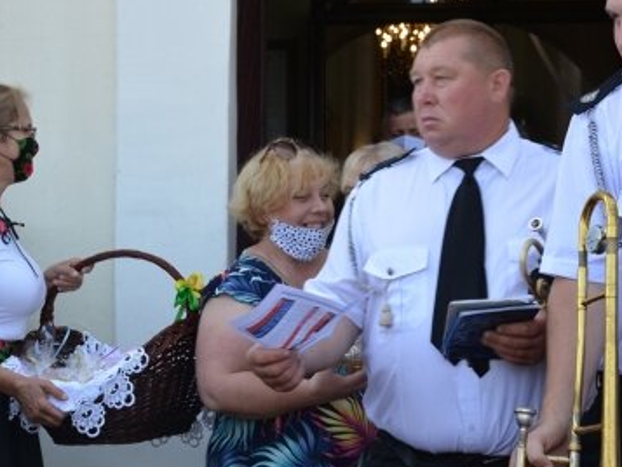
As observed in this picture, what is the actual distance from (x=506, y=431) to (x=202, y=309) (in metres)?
1.13

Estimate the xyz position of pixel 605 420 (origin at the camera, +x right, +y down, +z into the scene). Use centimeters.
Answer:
(61, 39, 372)

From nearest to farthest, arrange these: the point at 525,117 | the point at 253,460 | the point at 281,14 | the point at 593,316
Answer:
the point at 593,316
the point at 253,460
the point at 281,14
the point at 525,117

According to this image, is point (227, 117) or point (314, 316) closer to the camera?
point (314, 316)

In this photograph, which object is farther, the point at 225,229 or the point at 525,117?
the point at 525,117

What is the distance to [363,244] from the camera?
4619 mm

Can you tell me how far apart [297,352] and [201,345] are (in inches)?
23.0

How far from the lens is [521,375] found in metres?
4.37

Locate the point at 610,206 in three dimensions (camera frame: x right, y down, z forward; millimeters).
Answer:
(641, -58, 3808)

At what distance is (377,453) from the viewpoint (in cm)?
458

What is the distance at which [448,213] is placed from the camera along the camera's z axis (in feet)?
14.7

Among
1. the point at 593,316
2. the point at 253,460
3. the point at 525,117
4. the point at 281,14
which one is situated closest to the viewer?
the point at 593,316

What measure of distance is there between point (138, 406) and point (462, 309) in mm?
1397

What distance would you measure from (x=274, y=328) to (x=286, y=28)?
8.25m

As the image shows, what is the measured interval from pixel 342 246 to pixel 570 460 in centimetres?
100

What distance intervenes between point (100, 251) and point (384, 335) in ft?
5.83

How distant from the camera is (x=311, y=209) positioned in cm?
528

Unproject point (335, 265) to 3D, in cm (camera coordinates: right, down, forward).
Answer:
(6, 8, 465)

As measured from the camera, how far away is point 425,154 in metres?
4.67

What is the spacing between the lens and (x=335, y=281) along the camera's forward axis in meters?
4.61

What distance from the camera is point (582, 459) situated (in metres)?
4.14

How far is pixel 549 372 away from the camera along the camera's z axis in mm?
4131

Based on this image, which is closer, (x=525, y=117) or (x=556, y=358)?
(x=556, y=358)
